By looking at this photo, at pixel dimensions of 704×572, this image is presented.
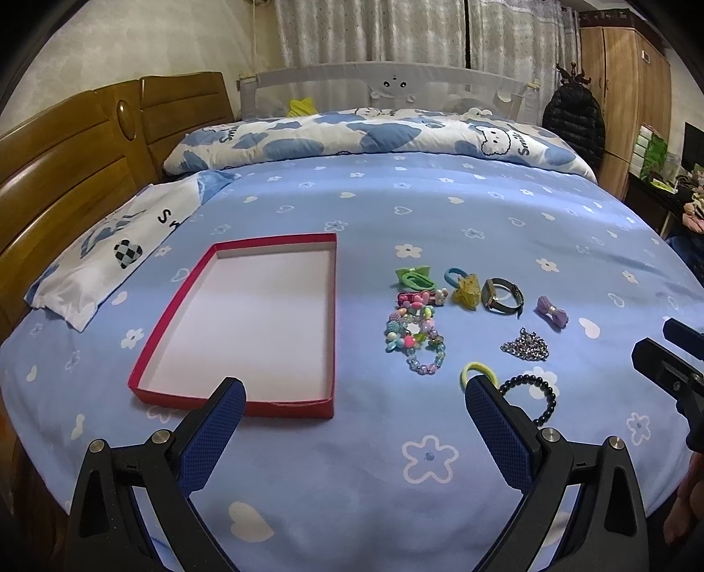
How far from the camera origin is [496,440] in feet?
0.25

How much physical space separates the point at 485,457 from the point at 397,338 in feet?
0.49

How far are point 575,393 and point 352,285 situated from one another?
300 millimetres

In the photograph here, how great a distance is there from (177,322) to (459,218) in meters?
0.51

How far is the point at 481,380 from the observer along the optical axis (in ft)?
0.32

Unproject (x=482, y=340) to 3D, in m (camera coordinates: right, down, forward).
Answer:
(0.135, 0.041, 0.269)

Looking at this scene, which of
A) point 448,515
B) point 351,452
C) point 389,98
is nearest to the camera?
point 448,515

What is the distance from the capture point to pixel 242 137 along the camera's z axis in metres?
0.91

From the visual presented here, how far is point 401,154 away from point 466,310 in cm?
79.3

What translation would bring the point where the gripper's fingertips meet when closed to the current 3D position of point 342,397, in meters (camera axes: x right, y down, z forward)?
(-0.011, 0.049, 0.096)

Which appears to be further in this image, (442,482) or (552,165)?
(552,165)

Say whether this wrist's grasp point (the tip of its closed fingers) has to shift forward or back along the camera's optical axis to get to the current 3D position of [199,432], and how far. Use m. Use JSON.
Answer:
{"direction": "back", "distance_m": 0.063}

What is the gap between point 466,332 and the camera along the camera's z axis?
279 mm

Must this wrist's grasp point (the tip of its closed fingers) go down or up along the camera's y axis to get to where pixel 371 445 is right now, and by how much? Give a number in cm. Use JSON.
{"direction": "down", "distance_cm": 7.6}

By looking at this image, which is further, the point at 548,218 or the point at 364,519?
the point at 548,218

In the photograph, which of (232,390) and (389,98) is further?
(389,98)

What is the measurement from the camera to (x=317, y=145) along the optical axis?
881mm

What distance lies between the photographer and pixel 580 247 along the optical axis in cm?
42.1

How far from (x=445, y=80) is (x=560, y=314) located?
1.61 m

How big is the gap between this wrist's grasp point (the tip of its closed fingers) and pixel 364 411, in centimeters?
10.2

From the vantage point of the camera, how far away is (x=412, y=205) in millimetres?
536

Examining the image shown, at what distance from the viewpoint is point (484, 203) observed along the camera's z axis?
0.55m

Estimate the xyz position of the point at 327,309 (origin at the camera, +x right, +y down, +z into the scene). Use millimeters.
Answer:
(-34, 9, 318)

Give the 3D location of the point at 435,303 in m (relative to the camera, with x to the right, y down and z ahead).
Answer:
(0.094, 0.003, 0.317)

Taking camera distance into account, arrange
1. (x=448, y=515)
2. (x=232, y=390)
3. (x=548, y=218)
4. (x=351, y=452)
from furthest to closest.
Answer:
(x=548, y=218), (x=351, y=452), (x=448, y=515), (x=232, y=390)

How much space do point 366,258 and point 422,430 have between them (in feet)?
0.87

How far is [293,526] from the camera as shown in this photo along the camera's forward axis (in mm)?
140
